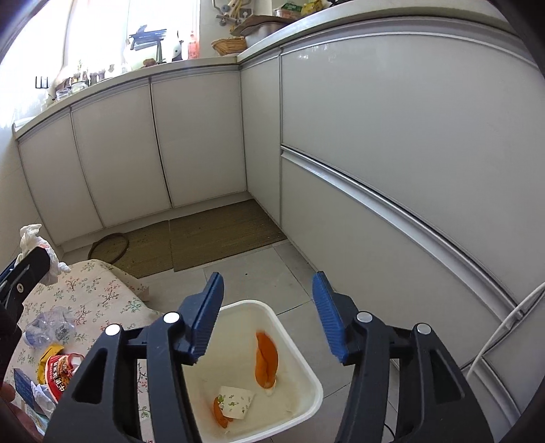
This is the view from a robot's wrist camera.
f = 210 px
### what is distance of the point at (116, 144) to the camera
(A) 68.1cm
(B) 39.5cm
A

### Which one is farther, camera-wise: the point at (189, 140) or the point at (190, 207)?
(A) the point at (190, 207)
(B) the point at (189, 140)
A

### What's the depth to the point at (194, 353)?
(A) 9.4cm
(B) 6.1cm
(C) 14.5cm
B

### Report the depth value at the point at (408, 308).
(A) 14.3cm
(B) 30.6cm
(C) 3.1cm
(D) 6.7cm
B

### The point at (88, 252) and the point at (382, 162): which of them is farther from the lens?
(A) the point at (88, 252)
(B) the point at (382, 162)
A

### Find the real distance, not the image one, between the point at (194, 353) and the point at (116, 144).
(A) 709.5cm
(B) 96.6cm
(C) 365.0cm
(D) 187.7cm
B

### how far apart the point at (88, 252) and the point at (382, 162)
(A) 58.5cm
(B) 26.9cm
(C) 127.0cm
C

